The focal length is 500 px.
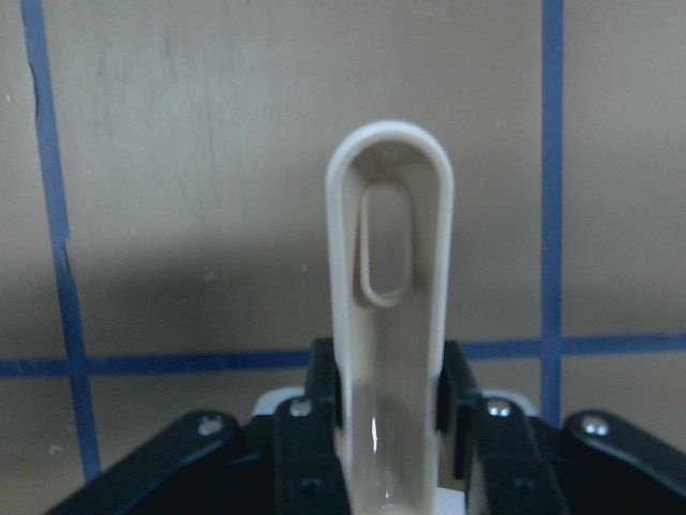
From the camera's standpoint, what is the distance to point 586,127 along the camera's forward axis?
0.240 metres

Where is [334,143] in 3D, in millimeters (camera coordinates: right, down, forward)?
(-6, -55, 241)

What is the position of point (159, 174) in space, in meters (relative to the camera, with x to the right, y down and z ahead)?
(-0.093, -0.040, 0.245)

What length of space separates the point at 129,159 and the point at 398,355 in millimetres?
170

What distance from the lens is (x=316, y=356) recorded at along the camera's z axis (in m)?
0.141

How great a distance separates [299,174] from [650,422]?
0.721ft

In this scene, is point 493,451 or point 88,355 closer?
point 493,451

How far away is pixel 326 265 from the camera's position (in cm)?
24.8

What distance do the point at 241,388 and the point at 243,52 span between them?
0.167 meters

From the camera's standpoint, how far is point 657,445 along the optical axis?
100 mm

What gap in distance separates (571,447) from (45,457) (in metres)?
0.264

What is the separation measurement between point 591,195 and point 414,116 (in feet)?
0.313

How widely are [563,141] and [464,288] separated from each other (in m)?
0.086

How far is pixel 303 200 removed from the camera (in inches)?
9.58

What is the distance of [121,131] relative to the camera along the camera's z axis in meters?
0.244

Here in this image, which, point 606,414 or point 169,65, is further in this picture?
point 169,65

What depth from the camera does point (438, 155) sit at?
0.139 meters

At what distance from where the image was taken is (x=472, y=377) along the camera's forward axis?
0.133 m

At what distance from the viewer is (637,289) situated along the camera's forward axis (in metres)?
0.249

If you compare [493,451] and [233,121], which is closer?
[493,451]

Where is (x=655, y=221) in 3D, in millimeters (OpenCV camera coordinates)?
(152, -17, 244)
